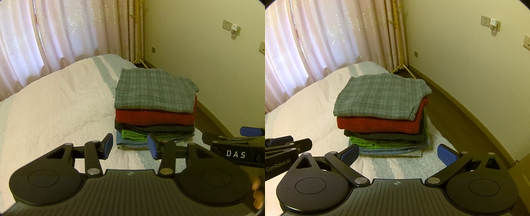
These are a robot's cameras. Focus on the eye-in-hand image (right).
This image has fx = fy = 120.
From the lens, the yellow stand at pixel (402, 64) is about 149 cm away.
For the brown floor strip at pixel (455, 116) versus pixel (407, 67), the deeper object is pixel (407, 67).
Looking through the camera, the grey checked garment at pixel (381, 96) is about 36 cm away.
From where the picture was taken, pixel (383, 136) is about 39 cm away.
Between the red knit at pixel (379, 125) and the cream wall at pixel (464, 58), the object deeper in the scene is the cream wall.
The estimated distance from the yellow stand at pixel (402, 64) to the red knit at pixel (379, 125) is 133 cm.
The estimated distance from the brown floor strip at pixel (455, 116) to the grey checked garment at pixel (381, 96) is 115 cm.
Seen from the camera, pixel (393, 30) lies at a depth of 121 cm.
